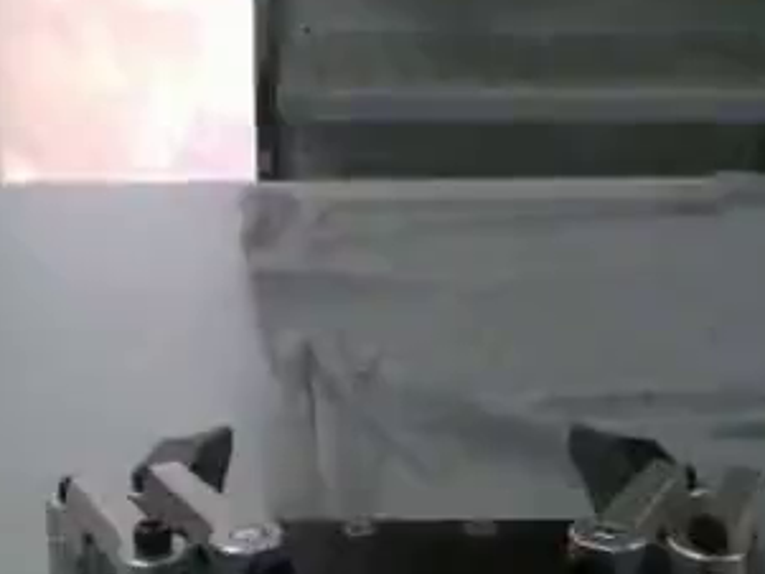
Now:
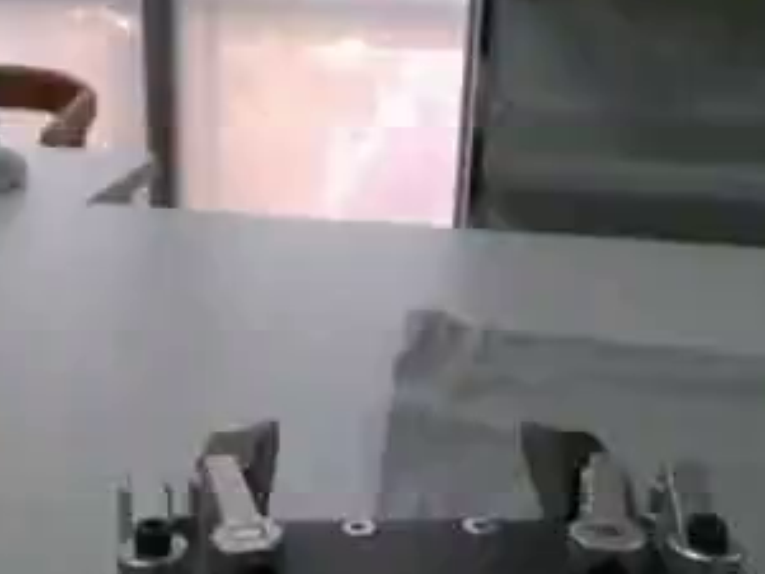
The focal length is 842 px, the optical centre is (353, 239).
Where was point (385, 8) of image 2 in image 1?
out of view
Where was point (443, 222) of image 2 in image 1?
[240, 170]
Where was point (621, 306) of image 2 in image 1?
[412, 271]
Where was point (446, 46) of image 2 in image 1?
out of view
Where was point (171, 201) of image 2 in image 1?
out of view
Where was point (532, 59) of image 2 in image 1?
out of view
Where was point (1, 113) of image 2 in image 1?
out of view
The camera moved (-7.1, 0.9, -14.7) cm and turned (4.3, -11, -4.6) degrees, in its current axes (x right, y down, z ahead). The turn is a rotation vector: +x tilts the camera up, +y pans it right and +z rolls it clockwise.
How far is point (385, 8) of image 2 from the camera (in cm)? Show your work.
Same point in image 1: out of view, so can't triangulate
Depth ≈ 175.8 cm
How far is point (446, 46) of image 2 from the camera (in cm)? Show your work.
Same point in image 1: out of view, so can't triangulate
Depth ≈ 175.2 cm
